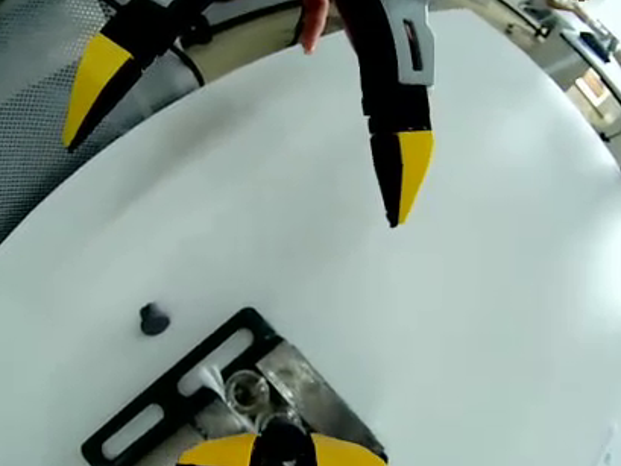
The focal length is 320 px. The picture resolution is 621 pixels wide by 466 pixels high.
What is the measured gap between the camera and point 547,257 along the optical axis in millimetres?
254

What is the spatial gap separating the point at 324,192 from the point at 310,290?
0.072 m

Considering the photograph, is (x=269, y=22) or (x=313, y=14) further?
(x=269, y=22)

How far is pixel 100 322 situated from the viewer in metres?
0.167

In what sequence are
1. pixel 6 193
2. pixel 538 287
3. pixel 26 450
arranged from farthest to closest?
1. pixel 538 287
2. pixel 6 193
3. pixel 26 450

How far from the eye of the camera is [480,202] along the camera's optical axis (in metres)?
0.256

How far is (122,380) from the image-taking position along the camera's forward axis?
0.512 ft

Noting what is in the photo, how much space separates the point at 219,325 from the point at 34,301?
0.462ft

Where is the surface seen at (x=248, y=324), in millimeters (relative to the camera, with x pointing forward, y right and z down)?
(181, -36, 53)

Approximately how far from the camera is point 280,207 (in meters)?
0.217

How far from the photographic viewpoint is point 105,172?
206 millimetres

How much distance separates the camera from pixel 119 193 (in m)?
0.201

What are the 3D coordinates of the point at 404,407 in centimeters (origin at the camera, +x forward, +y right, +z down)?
(18.1, 6.4, 11.0)

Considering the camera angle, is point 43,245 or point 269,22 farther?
point 269,22

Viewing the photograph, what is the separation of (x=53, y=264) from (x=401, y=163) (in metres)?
0.228

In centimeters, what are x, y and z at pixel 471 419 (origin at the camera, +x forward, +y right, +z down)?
(18.4, 12.2, 12.9)

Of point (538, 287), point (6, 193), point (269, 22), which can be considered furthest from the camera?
point (269, 22)

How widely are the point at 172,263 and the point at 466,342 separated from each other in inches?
8.34

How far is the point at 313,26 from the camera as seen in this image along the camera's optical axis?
0.558 feet

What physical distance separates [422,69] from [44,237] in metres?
0.262

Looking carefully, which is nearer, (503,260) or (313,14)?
(313,14)

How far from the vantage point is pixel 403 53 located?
125mm

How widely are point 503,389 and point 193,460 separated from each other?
0.233 meters
